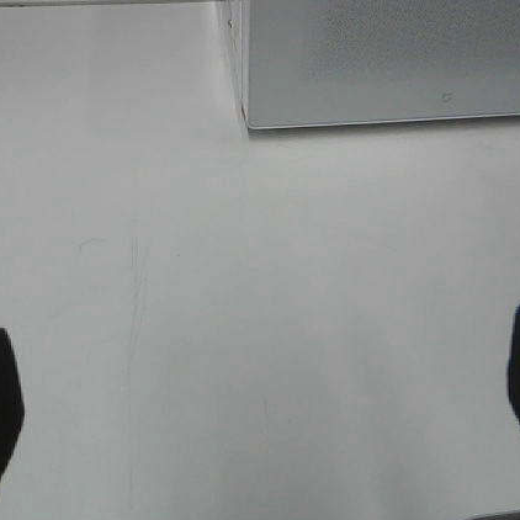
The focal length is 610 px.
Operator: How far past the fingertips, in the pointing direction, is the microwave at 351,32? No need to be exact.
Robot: 39cm
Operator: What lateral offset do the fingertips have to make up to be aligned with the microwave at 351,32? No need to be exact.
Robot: 7cm right
